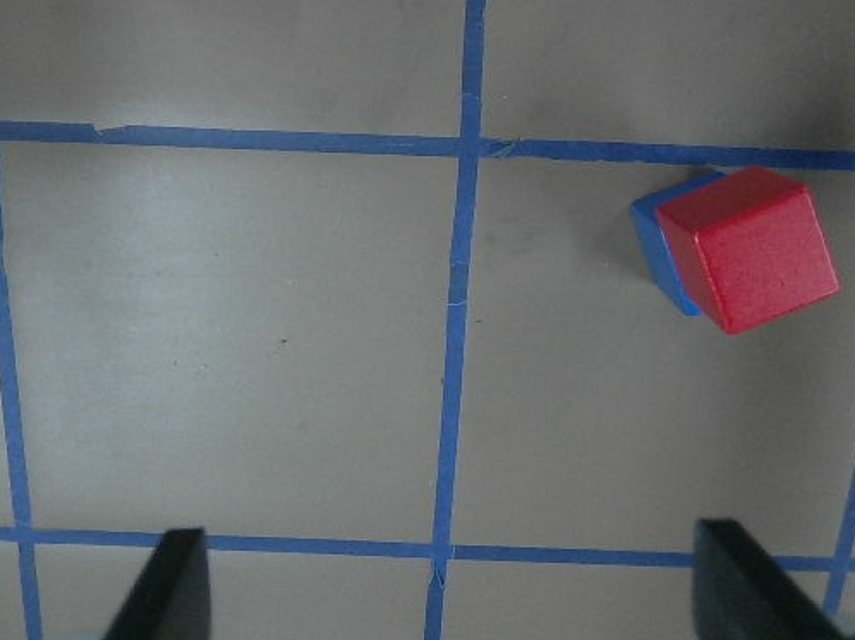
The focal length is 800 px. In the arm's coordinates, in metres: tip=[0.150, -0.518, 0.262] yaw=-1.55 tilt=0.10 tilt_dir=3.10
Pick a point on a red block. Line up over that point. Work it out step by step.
Red block: at (747, 241)
Spot straight below the gripper: (415, 261)
Gap right in the picture ≈ 0.131 m
Gap up in the picture ≈ 0.026 m
Picture right, in the arm's axes = (cos(yaw), sin(yaw)) = (cos(-1.55), sin(-1.55)) = (0.021, -1.000)
Picture up, in the arm's axes = (-sin(yaw), cos(yaw)) = (1.000, 0.021)
Move = gap right × picture right + gap up × picture up = 0.131 × (0.021, -1.000) + 0.026 × (1.000, 0.021) = (0.029, -0.130) m
Target = tip + move = (0.150, -0.518) + (0.029, -0.130) = (0.179, -0.648) m
Length of the move = √(0.029² + (-0.130)²) = 0.133 m
Already lined up (within 0.02 m)? 0.133 ≥ 0.02, so no
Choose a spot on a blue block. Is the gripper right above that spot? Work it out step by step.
Blue block: at (644, 211)
Spot straight below the gripper: (415, 261)
Gap right in the picture ≈ 0.113 m
Gap up in the picture ≈ 0.027 m
Picture right, in the arm's axes = (cos(yaw), sin(yaw)) = (cos(-1.55), sin(-1.55)) = (0.021, -1.000)
Picture up, in the arm's axes = (-sin(yaw), cos(yaw)) = (1.000, 0.021)
Move = gap right × picture right + gap up × picture up = 0.113 × (0.021, -1.000) + 0.027 × (1.000, 0.021) = (0.029, -0.112) m
Target = tip + move = (0.150, -0.518) + (0.029, -0.112) = (0.179, -0.630) m
Length of the move = √(0.029² + (-0.112)²) = 0.116 m
Lined up (within 0.02 m)? 0.116 ≥ 0.02, so no
